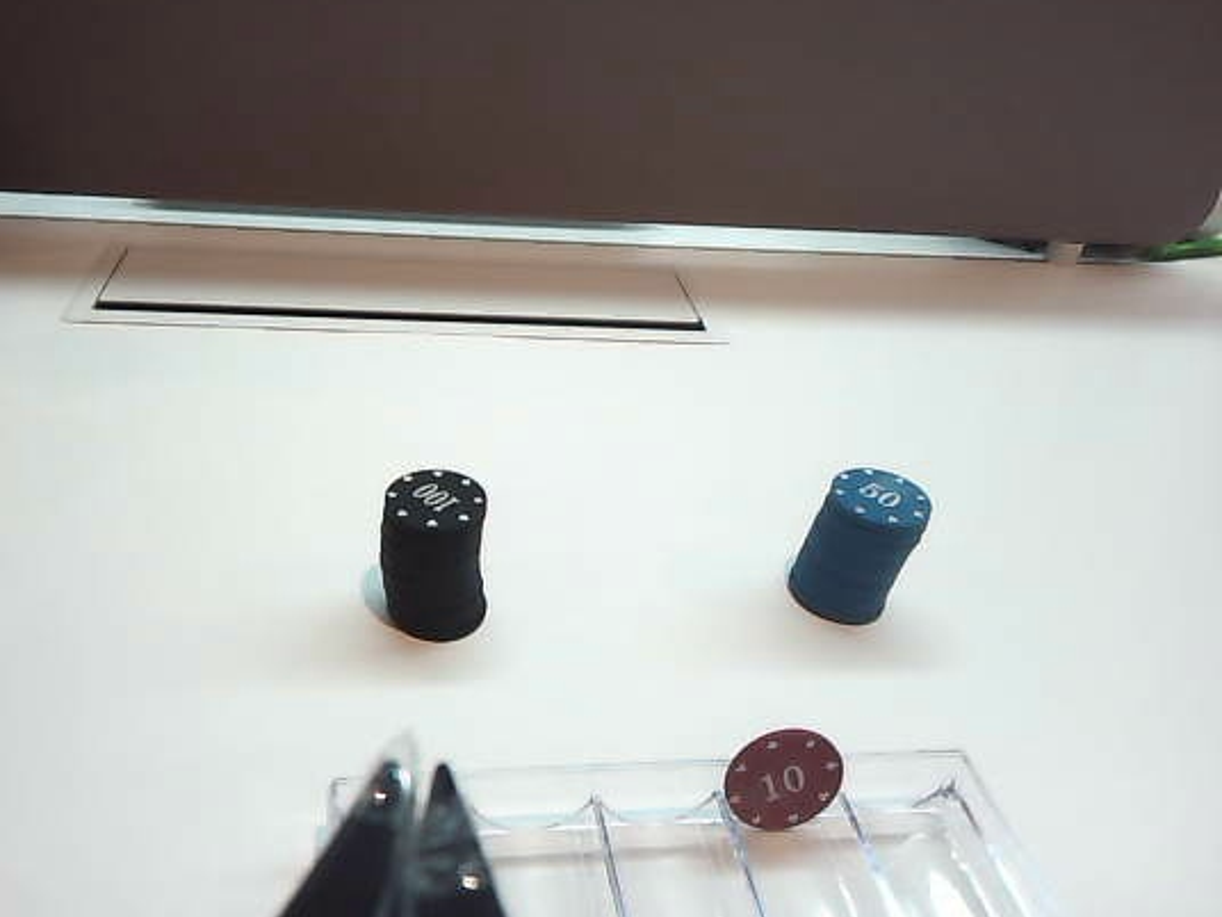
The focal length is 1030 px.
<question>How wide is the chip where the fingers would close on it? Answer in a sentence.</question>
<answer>The breadth of the chip is about 3.9 cm.</answer>
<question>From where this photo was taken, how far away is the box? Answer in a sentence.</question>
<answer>Judging by eye, the box is 32.7 cm from the camera.</answer>
